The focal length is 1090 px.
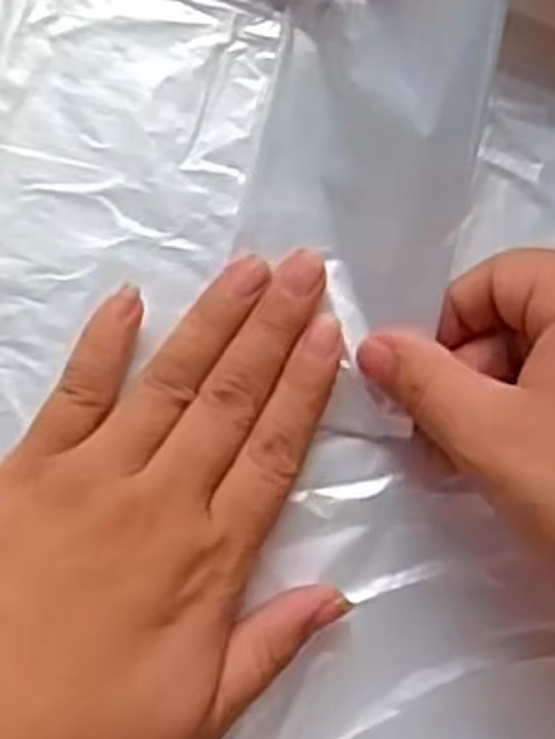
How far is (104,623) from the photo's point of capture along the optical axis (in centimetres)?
26.1

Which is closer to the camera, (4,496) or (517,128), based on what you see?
(4,496)

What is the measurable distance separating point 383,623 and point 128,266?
0.401 ft

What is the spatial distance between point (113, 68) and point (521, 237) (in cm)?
12.4

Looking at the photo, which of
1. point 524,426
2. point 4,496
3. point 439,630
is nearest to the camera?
point 524,426

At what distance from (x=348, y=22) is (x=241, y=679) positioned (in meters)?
0.175

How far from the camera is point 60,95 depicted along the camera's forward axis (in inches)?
11.85

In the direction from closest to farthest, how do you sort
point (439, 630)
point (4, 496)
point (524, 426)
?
point (524, 426), point (4, 496), point (439, 630)

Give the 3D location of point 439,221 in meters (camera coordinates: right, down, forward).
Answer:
(0.044, -0.040, 0.292)

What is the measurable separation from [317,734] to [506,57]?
198mm

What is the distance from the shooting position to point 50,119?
11.84 inches

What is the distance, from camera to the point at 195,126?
304 millimetres

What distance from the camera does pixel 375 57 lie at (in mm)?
290

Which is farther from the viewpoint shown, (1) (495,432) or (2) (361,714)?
(2) (361,714)

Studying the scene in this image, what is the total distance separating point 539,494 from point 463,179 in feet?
0.297

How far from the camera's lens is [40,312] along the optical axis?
0.984 ft

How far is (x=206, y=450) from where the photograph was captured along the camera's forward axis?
285 mm

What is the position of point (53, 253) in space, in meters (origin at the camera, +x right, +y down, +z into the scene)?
(-0.061, -0.031, 0.300)

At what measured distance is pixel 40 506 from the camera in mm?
274

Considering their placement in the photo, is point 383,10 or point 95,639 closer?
point 95,639

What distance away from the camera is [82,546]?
267 millimetres

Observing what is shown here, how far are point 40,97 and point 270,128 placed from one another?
0.206 ft

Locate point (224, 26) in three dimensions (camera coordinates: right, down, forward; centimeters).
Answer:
(-1.5, -9.6, 30.6)
